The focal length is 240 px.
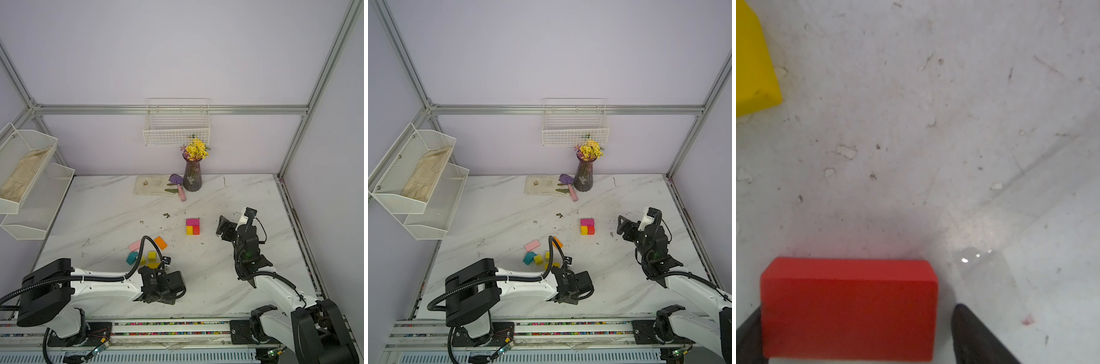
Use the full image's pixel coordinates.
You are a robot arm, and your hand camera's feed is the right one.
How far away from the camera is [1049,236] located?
0.11 meters

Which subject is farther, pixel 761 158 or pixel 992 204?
pixel 992 204

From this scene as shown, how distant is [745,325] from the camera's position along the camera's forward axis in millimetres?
69

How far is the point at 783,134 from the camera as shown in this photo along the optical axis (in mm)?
78

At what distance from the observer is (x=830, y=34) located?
7.7cm

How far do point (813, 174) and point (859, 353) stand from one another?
6.1 cm

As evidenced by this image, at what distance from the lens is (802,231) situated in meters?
0.09

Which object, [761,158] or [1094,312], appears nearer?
[761,158]

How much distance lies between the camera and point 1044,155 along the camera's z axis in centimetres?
10.0

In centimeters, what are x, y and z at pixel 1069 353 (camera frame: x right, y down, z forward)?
(6.1, 6.7, 11.6)

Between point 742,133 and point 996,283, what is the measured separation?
112 millimetres

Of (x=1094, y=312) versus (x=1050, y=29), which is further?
(x=1094, y=312)

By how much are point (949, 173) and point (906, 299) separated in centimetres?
4.4

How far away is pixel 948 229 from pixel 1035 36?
0.07 m

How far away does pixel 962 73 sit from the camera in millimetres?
89

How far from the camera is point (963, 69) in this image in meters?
0.09

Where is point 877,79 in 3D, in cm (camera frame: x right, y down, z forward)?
(-1.5, -3.3, 8.3)

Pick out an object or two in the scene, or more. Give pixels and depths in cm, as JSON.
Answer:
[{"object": "red block", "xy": [848, 311], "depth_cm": 7.8}]
